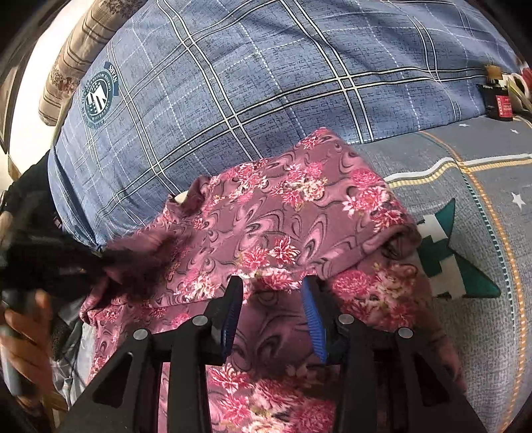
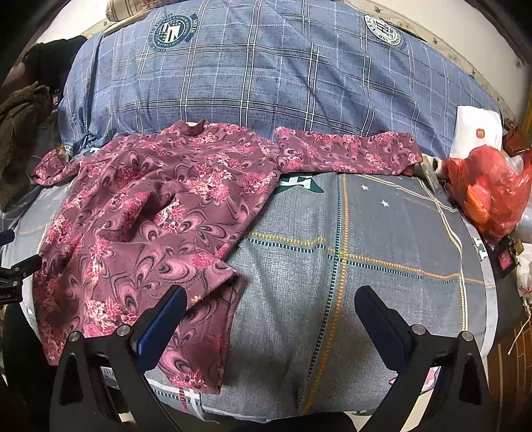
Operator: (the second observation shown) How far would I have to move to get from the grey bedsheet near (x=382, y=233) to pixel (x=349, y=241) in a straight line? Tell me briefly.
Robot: 6.0 centimetres or so.
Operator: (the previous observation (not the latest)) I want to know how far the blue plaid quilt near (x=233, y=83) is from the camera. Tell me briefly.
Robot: Looks like 22.4 centimetres.
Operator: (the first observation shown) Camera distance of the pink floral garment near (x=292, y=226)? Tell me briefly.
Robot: I'd say 15.1 centimetres.
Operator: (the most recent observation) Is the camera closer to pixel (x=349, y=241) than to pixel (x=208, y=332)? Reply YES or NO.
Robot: NO
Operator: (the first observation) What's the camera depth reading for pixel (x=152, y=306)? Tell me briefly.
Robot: The depth is 18.3 centimetres.
